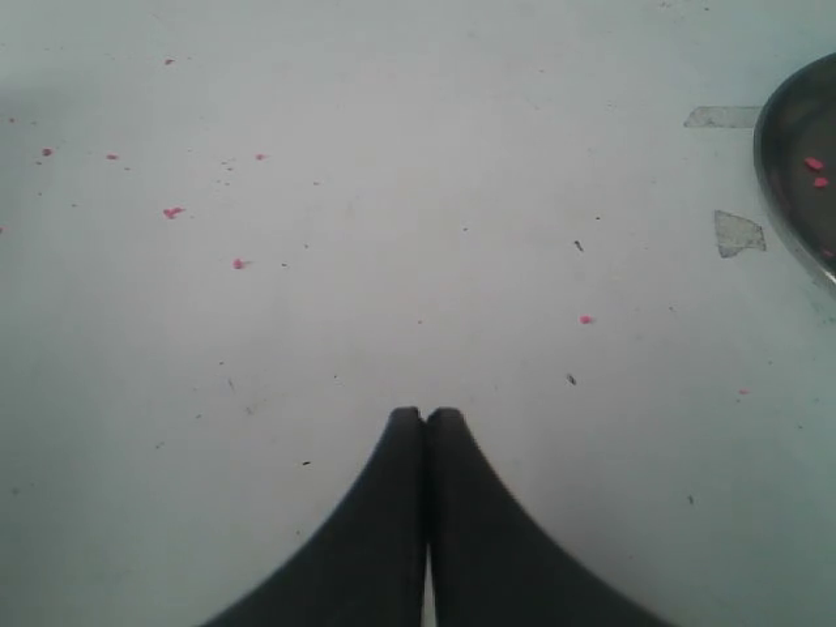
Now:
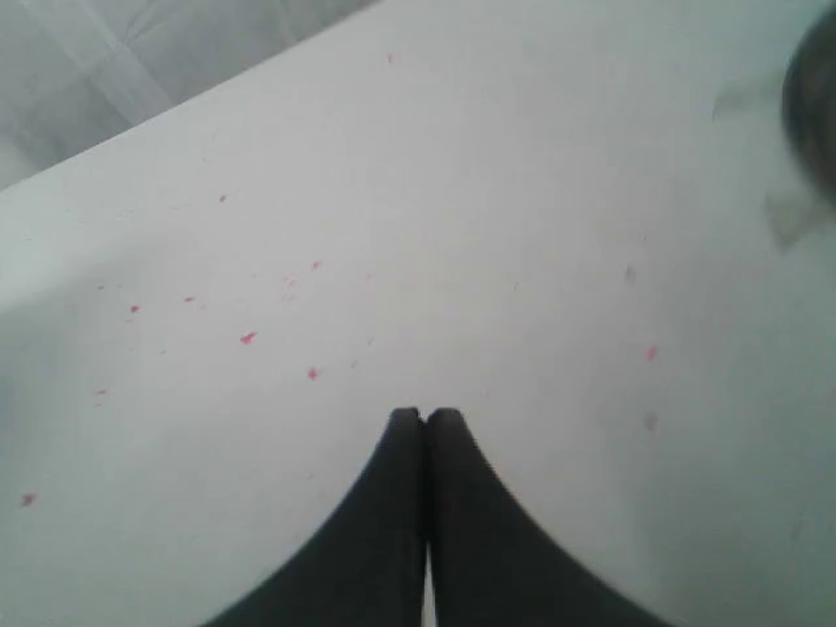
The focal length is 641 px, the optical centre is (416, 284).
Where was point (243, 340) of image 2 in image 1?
[167, 213]
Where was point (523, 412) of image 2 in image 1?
[447, 355]
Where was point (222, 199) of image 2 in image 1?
[171, 61]
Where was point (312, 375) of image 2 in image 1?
[238, 266]
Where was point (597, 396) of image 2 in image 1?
[522, 356]
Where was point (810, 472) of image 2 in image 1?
[700, 467]
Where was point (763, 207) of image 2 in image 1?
[716, 218]
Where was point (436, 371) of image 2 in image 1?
[369, 296]
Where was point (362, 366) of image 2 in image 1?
[292, 273]
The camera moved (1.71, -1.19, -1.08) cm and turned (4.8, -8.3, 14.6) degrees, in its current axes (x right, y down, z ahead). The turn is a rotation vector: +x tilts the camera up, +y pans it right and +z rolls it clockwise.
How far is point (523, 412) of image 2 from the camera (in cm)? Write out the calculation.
Same point in image 1: (447, 355)
Lens distortion: small
Corrected for the turn = (447, 355) rotated by (-4.8, 8.3, -14.6) degrees = (566, 389)
Parallax in x = 566 - 523 = 43 px
Pixels from centre = 566 - 416 = 150 px
Depth = (focal length × move right - pixels from centre × move ahead) / parallax = (641 × 1.71 - 150 × (-1.08)) / 43 = (1096.11 - (-162)) / 43 = 1258.11 / 43 = 29.3 cm
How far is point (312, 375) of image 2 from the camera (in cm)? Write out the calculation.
Same point in image 1: (238, 266)
Lens distortion: small
Corrected for the turn = (238, 266) rotated by (-4.8, 8.3, -14.6) degrees = (341, 352)
Parallax in x = 341 - 312 = 29 px
Pixels from centre = 341 - 416 = -75 px
Depth = (focal length × move right - pixels from centre × move ahead) / parallax = (641 × 1.71 - (-75) × (-1.08)) / 29 = (1096.11 - 81) / 29 = 1015.11 / 29 = 35.0 cm
